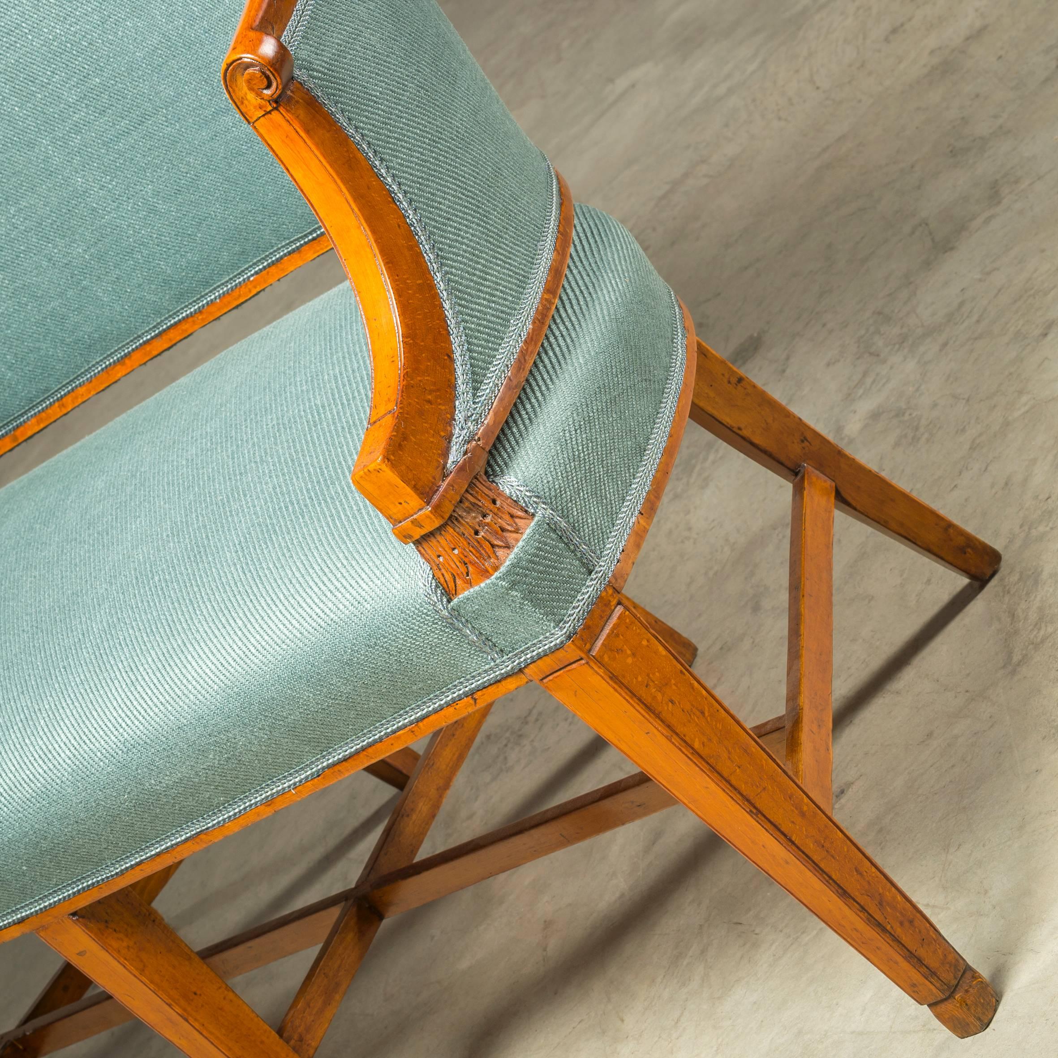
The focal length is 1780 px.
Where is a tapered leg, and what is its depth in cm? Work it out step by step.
Pixel: (755, 806)
Opposite edges: (574, 641), (987, 1022)
Apparent size = √((987 − 574)² + (1022 − 641)²) = 562 px
Real size ≈ 33.0 cm
Depth = focal length × real size / apparent size = 1780 × 33.0 / 562 = 104.5 cm
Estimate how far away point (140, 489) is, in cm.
118.3
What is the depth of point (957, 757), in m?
1.341
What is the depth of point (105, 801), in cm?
106.8
